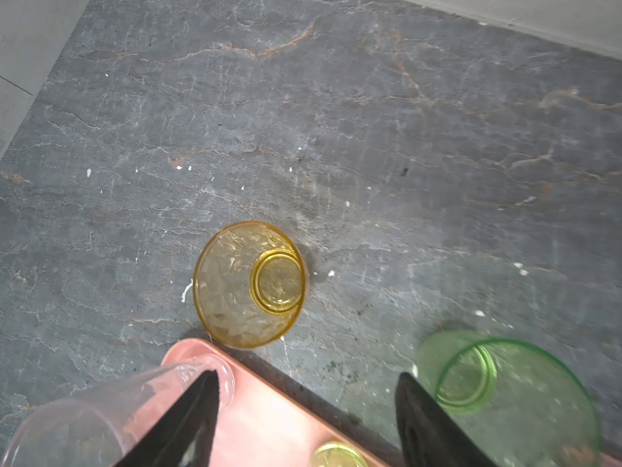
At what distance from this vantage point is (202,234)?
29.3cm

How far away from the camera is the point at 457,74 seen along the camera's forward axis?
275 mm

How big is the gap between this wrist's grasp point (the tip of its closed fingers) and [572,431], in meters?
0.17

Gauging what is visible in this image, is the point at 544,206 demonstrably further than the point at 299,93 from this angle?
No

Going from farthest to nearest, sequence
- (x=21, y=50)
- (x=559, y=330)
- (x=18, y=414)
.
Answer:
1. (x=21, y=50)
2. (x=18, y=414)
3. (x=559, y=330)

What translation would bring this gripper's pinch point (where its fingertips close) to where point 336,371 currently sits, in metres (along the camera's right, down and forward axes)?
(0.027, 0.073, 0.156)

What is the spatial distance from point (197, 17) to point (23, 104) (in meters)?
0.34

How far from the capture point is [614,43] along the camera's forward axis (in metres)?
0.26

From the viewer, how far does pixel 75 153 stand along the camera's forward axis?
33.9 centimetres

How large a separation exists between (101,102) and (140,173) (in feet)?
0.40

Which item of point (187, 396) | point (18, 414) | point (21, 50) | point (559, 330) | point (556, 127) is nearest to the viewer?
point (187, 396)

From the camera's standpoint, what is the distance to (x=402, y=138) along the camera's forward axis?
27.4 cm

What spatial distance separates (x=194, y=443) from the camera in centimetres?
7.6

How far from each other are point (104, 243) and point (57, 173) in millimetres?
125

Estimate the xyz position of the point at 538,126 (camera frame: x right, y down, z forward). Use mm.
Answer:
(217, -96, 255)

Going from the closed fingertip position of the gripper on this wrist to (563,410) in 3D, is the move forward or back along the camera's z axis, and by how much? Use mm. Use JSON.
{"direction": "forward", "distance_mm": 62}

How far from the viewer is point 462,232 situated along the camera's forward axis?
251mm

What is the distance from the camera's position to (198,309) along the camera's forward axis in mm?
186

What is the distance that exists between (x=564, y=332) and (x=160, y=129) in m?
0.46

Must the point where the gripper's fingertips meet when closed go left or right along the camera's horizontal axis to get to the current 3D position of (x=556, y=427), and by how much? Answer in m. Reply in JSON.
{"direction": "right", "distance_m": 0.149}

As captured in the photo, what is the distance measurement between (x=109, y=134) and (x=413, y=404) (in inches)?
16.68

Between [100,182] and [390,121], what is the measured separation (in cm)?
35.6

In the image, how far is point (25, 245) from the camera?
0.33 m

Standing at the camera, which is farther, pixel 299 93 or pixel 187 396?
pixel 299 93

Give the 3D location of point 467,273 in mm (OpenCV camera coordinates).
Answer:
(145, 34, 246)

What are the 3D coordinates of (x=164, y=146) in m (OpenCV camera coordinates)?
(-0.181, -0.100, 0.318)

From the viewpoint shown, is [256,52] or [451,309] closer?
[451,309]
